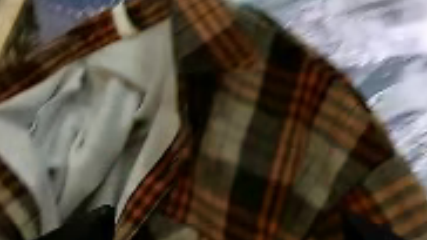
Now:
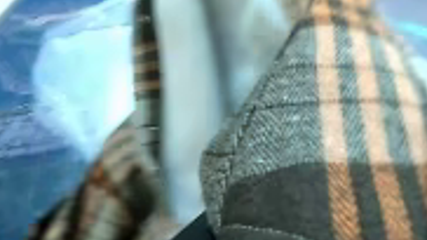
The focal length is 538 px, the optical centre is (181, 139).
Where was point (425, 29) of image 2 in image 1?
out of view
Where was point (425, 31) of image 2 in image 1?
out of view
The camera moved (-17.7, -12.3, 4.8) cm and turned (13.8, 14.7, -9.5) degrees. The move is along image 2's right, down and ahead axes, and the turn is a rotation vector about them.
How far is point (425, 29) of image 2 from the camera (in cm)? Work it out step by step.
Same point in image 1: out of view, so can't triangulate
Estimated depth ≈ 47.5 cm
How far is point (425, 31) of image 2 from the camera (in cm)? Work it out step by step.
Same point in image 1: out of view, so can't triangulate
Estimated depth ≈ 47.4 cm
